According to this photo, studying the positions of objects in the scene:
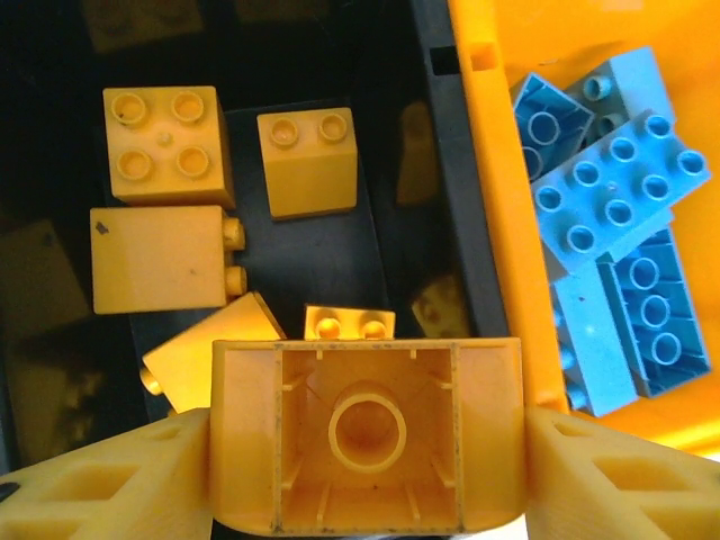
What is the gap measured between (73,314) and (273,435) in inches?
3.14

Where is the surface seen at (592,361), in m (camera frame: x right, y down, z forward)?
(0.084, 0.034, 0.160)

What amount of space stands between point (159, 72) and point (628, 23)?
16.0 cm

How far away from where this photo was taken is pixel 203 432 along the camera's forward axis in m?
0.086

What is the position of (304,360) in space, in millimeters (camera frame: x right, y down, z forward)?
(-12, 19, 91)

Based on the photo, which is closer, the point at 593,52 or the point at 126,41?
the point at 126,41

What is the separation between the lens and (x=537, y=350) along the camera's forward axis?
4.21 inches

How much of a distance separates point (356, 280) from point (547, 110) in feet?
0.338

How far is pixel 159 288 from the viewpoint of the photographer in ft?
0.441

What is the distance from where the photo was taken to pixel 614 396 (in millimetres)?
162

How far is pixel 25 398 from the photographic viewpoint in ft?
0.312

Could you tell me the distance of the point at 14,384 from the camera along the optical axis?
0.092 m

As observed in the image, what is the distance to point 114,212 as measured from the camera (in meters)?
0.133

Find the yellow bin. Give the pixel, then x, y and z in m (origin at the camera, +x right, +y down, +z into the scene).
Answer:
(496, 225), at (0.033, -0.011, 0.107)

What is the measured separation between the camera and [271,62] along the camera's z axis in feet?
0.461

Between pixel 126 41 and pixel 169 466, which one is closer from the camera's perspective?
pixel 169 466

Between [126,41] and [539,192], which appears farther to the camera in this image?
[539,192]

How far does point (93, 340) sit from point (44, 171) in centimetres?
5.0
